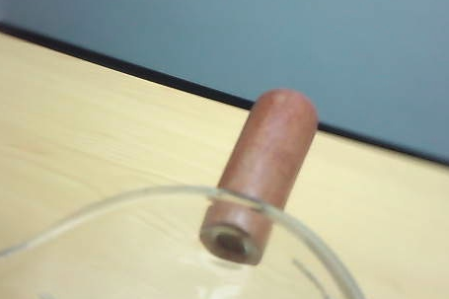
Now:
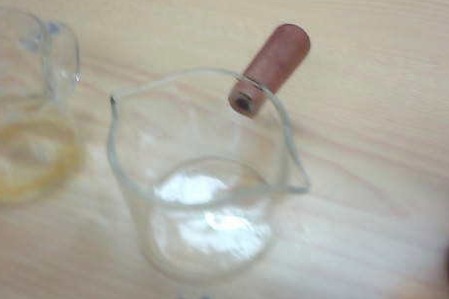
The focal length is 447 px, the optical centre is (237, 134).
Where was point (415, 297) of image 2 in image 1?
out of view
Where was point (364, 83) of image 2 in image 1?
out of view
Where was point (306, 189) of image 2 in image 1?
out of view
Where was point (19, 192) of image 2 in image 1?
out of view
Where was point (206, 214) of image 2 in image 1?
out of view
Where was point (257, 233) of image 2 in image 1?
out of view
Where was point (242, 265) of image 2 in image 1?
out of view
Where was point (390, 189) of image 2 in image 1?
out of view
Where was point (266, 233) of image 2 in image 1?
out of view
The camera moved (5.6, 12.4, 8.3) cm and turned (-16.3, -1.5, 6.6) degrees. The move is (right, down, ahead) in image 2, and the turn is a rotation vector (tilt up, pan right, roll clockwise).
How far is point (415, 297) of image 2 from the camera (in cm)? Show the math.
Match in image 1: out of view, so can't triangulate
Depth by eye ≈ 16.7 cm
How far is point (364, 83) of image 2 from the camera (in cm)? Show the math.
Match in image 1: out of view, so can't triangulate
Depth by eye ≈ 23.6 cm
